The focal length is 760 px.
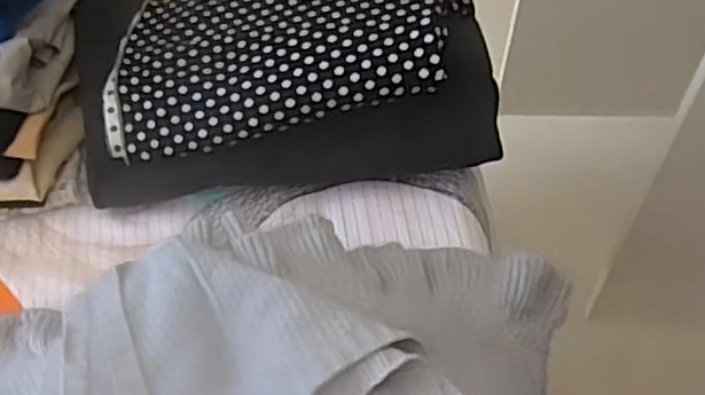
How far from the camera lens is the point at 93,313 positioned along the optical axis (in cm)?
54.2

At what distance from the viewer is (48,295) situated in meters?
0.631

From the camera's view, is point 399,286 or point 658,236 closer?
point 399,286

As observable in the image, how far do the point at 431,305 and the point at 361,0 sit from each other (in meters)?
0.279

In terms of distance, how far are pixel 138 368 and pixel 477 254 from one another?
0.309 m

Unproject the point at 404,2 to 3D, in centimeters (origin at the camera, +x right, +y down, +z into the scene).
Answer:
(4.4, -17.1, 67.7)

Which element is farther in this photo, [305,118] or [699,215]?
[699,215]

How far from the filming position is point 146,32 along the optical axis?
2.304 ft

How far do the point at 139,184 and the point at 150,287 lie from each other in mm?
134

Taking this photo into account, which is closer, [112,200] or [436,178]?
[112,200]

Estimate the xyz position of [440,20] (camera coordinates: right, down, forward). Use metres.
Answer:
(0.074, -0.152, 0.663)

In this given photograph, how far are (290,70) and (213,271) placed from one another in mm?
204

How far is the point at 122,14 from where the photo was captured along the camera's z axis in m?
0.726

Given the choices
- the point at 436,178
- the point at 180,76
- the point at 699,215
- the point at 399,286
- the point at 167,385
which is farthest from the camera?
the point at 699,215

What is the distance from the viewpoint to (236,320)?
51.6 cm

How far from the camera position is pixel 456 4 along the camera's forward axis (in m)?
0.725

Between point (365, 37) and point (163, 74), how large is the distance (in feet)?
0.592

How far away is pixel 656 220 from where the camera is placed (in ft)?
4.251

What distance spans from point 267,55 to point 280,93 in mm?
41

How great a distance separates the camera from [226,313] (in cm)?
52.0

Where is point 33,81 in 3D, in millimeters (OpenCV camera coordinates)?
(-285, -104, 658)

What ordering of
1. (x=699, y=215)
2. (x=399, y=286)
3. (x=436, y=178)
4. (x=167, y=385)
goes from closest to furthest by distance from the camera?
(x=167, y=385) → (x=399, y=286) → (x=436, y=178) → (x=699, y=215)

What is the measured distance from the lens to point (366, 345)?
1.632 ft
